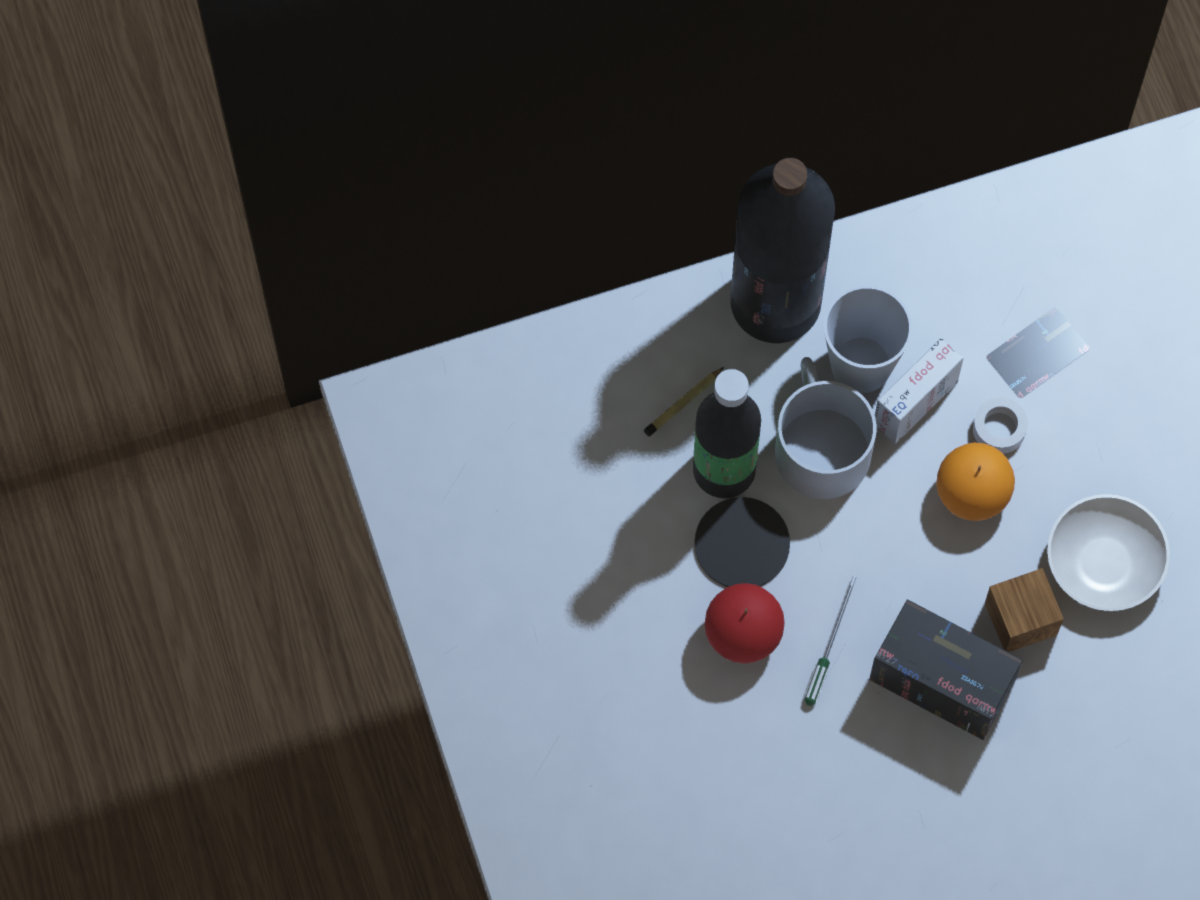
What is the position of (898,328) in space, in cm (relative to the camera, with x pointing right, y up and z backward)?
(28.1, 11.5, -369.0)

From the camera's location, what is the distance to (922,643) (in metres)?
3.580

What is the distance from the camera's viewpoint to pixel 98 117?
4646 mm

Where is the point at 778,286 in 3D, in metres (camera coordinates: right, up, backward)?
(0.165, 0.151, -3.614)

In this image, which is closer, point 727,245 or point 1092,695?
point 1092,695

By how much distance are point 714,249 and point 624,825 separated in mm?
1071

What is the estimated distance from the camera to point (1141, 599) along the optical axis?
3639mm

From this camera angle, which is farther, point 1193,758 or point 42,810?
point 42,810

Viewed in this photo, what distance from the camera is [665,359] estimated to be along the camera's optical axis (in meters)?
3.750

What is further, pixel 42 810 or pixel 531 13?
pixel 42 810

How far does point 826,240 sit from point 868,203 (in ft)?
3.181

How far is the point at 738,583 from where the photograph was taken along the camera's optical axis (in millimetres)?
3672

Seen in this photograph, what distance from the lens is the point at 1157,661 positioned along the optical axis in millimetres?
3651

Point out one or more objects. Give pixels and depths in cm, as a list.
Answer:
- screwdriver (824, 661): 363.9 cm
- cup (866, 336): 374.9 cm

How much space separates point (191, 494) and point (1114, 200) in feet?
4.016

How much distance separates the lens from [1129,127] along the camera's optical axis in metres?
4.639

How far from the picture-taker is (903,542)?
3.689 meters

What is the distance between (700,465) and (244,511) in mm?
975
